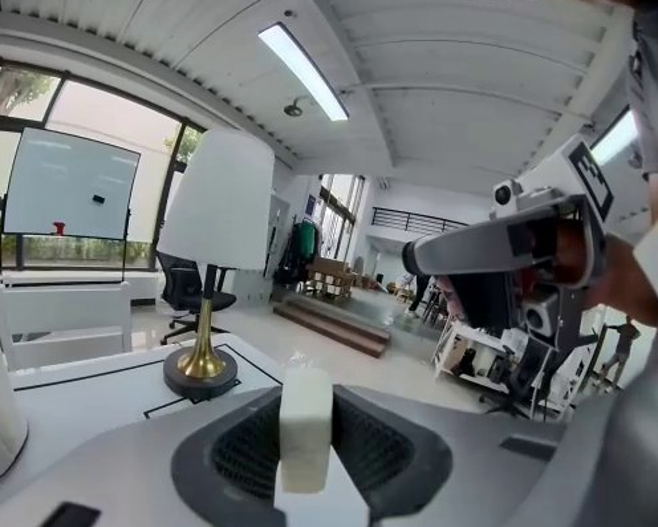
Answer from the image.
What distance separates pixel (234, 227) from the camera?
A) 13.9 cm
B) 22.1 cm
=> B)
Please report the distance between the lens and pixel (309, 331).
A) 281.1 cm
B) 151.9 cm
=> A)
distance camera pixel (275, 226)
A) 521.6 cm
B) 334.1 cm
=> B)
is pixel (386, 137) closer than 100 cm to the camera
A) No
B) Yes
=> A)
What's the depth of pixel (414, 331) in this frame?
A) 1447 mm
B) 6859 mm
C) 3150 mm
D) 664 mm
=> C)
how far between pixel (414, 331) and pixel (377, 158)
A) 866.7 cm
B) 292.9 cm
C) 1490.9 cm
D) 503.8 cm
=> B)
